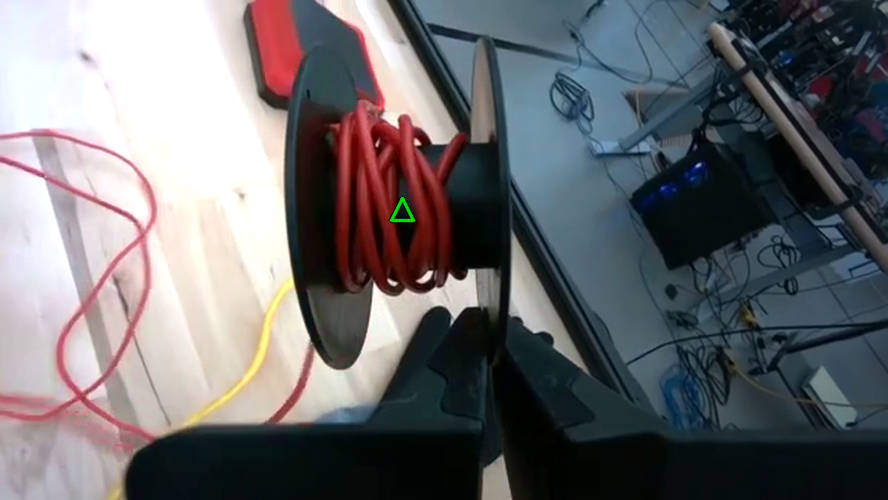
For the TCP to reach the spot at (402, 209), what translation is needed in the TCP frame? 0.020 m left / 0.029 m up / 0.004 m forward.
